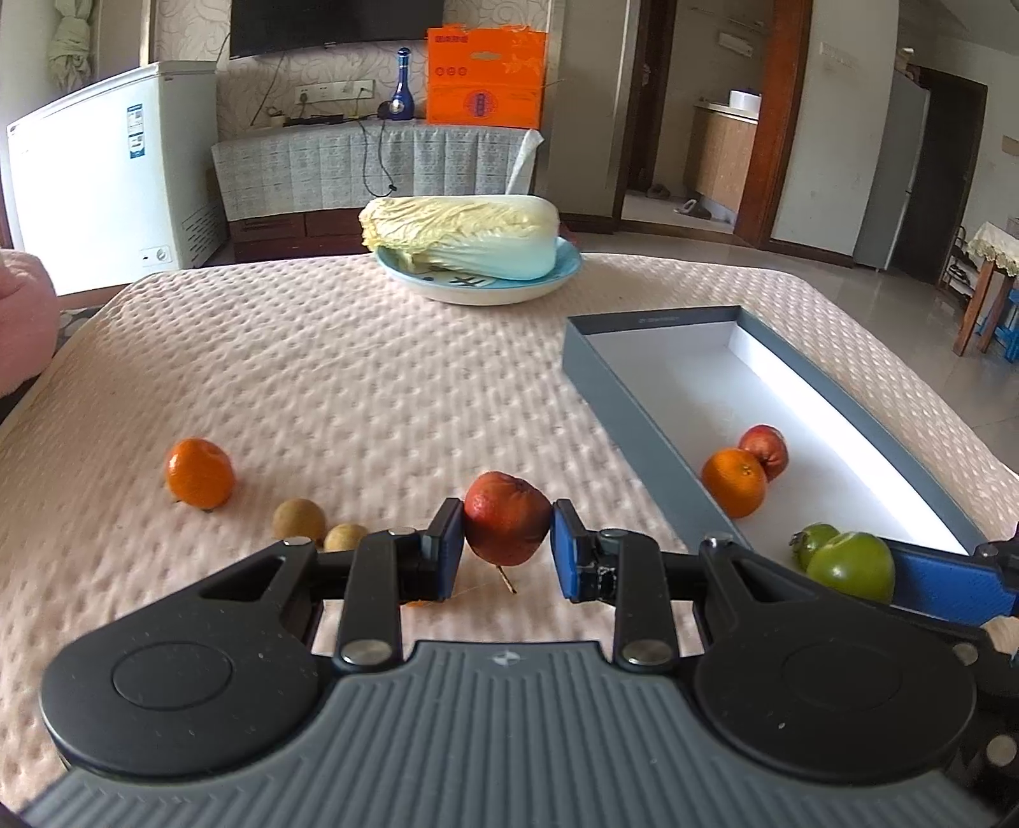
- What width must the gripper clear to close on the red fruit @ (507,526)?
- A grasp on the red fruit @ (507,526) requires a jaw opening of about 2.8 cm.
- How far does the camera sit from the grey box @ (612,383)?
- The range from the camera to the grey box @ (612,383) is 27.8 cm.
- How distant is the grey box @ (612,383) from the napa cabbage @ (459,236)?
- The actual distance between the napa cabbage @ (459,236) and the grey box @ (612,383) is close to 22.7 cm.
- Along the viewing direction, how far away is the blue plate @ (567,271)?
- The distance from the camera to the blue plate @ (567,271) comes out to 43.4 cm.
